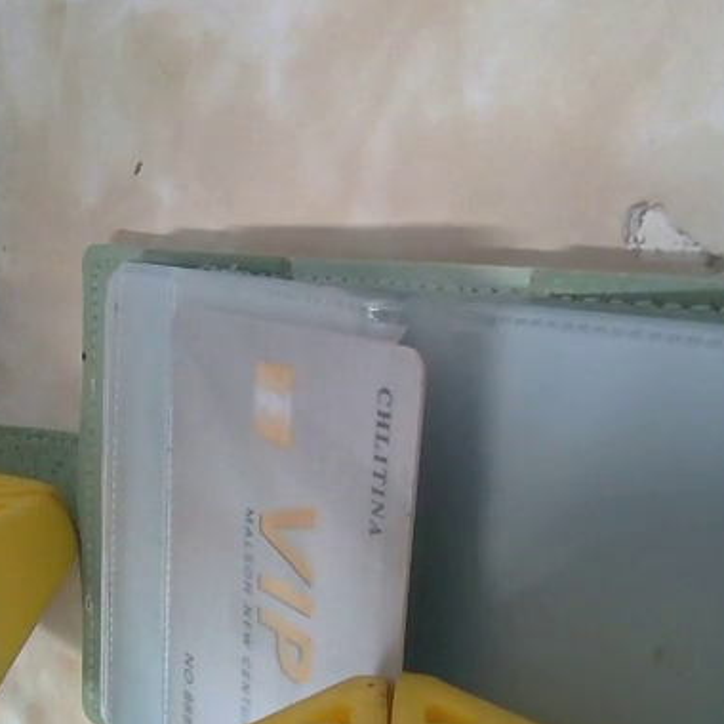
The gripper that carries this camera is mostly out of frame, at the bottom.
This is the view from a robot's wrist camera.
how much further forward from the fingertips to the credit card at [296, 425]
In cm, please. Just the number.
2.2
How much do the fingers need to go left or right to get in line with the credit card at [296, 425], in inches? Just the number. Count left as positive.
0.5
